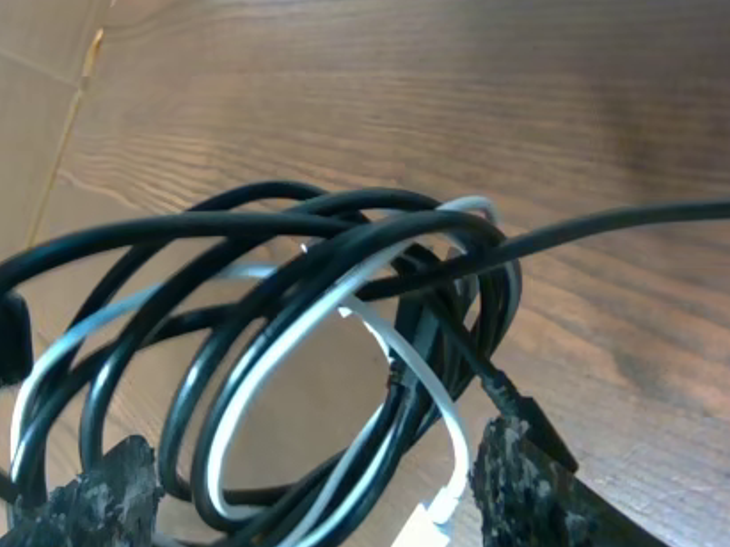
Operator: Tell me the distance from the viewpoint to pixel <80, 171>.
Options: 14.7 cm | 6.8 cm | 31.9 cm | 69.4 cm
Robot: 69.4 cm
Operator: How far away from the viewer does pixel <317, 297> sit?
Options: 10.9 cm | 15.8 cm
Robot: 10.9 cm
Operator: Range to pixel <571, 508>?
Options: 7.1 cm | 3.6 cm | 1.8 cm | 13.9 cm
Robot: 7.1 cm
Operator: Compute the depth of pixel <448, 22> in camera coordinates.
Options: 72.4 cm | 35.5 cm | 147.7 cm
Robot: 35.5 cm
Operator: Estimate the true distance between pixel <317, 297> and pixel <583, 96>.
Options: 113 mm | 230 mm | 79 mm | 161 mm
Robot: 230 mm
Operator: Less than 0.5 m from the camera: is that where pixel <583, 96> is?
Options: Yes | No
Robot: Yes
